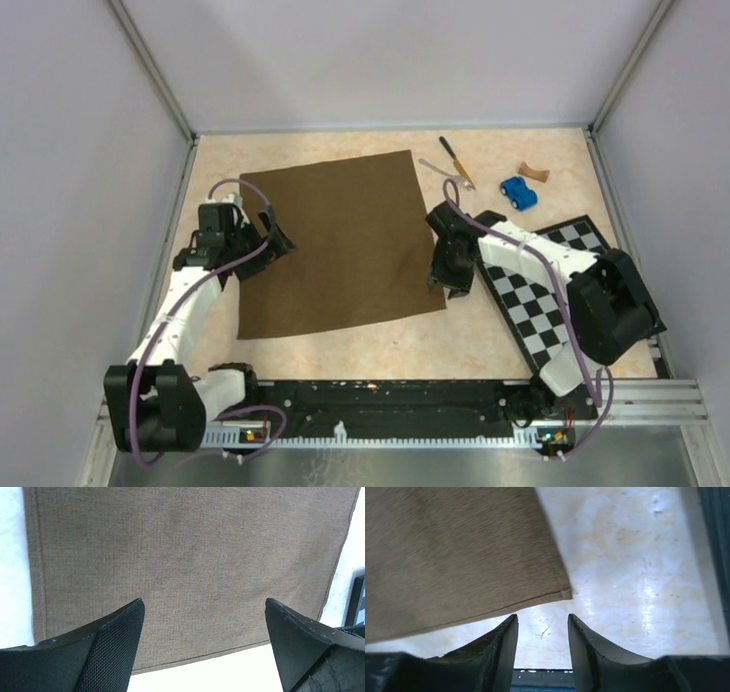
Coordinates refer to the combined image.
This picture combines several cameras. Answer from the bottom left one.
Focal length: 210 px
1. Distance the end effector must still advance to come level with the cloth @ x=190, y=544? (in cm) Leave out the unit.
10.9
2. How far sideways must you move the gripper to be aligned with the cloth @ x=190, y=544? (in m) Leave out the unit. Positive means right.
-0.018
